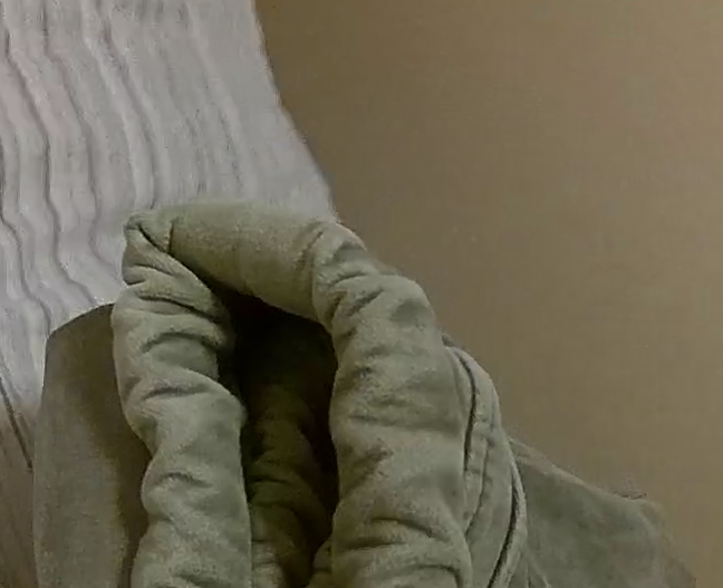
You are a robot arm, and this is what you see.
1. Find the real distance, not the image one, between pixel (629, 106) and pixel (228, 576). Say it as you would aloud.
One hundred six centimetres.
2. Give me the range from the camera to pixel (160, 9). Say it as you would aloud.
Thirty-seven centimetres.
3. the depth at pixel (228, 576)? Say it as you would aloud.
Eleven centimetres.
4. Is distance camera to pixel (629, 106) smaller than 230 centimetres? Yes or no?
Yes.
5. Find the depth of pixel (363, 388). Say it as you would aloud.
Twelve centimetres.
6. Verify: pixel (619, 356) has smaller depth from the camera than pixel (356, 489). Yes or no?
No.
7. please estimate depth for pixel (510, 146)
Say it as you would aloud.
One hundred twelve centimetres.
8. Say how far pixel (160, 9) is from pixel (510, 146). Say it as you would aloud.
Eighty-one centimetres.
